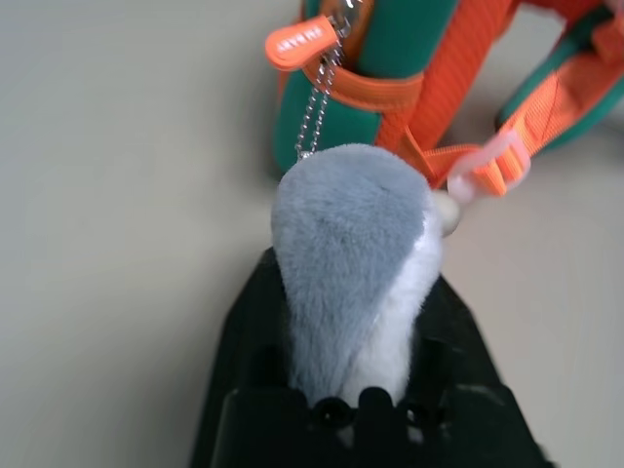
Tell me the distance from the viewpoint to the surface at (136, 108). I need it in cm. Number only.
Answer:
25.7
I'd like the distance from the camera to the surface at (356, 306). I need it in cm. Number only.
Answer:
8.7
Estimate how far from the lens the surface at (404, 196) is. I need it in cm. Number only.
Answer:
9.9
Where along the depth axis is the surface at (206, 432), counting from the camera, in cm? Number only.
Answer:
6.5
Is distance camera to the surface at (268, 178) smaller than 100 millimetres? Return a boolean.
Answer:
false
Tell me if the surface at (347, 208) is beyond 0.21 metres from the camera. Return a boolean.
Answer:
false
